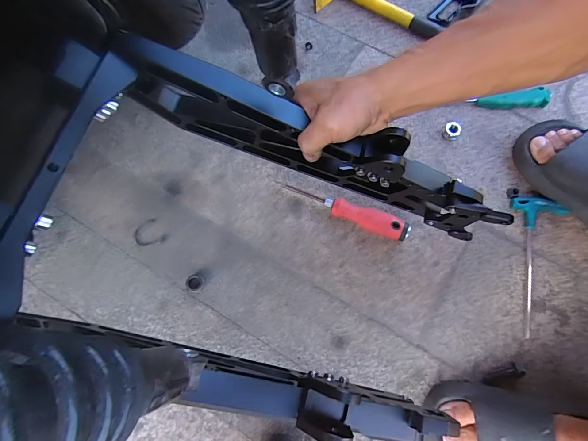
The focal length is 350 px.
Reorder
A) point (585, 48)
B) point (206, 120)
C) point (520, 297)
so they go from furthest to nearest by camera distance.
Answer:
point (520, 297) → point (206, 120) → point (585, 48)

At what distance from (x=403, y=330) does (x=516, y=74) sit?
1.098 ft

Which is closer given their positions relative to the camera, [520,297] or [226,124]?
[226,124]

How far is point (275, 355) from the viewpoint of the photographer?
0.476m

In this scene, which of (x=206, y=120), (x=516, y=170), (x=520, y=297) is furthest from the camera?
(x=516, y=170)

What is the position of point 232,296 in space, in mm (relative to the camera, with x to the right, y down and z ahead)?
(-83, 105, 504)

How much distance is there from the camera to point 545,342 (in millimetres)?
443

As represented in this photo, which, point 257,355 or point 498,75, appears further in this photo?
point 257,355

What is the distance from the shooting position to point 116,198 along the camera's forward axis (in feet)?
1.829

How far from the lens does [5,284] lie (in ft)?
0.829

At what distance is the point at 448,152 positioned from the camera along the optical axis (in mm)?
530

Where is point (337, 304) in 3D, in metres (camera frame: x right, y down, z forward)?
(0.062, 0.115, 0.488)

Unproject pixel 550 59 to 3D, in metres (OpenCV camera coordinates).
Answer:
(0.202, -0.127, 0.255)

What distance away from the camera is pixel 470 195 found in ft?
1.174

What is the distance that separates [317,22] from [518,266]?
1.705 feet

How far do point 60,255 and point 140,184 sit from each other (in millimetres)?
146

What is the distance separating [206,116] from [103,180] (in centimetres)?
30.4

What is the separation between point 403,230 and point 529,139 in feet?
0.787

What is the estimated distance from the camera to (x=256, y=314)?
494 millimetres

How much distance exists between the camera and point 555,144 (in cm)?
47.4

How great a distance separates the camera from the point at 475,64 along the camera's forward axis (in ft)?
0.888

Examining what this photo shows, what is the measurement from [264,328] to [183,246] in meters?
0.166

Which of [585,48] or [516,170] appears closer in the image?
[585,48]
